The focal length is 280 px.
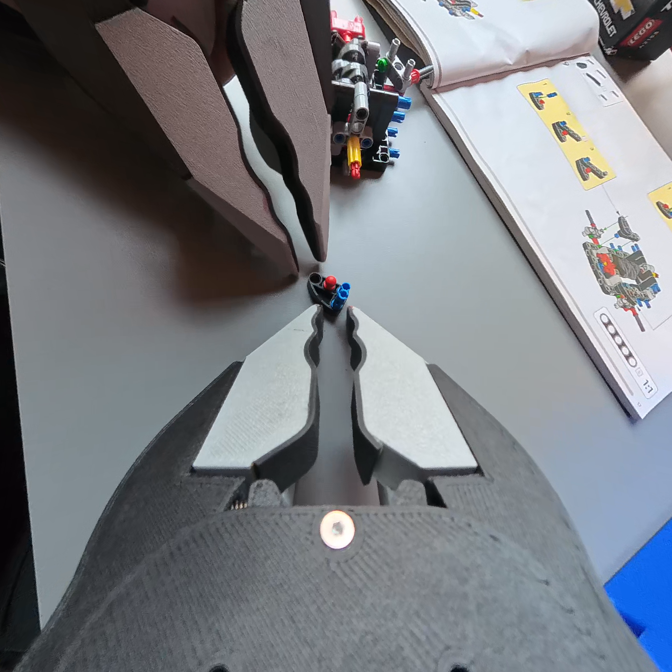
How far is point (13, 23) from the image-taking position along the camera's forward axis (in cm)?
14.9

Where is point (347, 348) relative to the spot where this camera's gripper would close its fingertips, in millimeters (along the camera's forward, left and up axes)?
(0, -6, -21)

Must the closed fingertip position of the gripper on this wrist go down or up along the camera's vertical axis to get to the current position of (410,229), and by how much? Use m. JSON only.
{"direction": "up", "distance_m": 0.054}

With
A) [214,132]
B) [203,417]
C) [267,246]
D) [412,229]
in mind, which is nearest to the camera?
[203,417]

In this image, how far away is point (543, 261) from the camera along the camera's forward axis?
0.188 m

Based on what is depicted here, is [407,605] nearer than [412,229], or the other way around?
[407,605]

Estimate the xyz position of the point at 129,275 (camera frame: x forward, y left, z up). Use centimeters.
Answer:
(13.8, 10.1, 3.0)

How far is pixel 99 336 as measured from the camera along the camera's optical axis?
130 mm

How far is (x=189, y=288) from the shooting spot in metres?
0.143

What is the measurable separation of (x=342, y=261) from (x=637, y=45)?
14.68 inches

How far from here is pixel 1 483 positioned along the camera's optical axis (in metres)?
0.158

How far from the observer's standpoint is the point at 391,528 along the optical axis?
0.164ft

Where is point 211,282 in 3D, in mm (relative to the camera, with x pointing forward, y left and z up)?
(146, 65, 27)

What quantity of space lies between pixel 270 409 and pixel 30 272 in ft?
0.463

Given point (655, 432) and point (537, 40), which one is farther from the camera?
point (537, 40)

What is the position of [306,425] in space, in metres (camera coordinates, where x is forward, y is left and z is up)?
(0.073, 0.008, -0.023)

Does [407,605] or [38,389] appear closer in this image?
[407,605]

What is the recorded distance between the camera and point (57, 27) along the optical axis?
0.249ft

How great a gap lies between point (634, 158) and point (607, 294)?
0.456 ft

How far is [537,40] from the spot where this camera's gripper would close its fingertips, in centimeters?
28.2

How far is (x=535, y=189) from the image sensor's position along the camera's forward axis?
0.665ft

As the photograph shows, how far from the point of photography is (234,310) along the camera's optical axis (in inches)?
5.72

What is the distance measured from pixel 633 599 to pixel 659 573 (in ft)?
0.070

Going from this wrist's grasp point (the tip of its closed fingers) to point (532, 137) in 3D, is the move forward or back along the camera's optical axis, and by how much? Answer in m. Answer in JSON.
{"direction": "forward", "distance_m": 0.061}

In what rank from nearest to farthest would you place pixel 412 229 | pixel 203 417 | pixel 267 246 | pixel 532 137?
pixel 203 417
pixel 267 246
pixel 412 229
pixel 532 137

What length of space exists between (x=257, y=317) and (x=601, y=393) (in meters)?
0.218

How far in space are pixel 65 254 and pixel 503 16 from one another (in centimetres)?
35.8
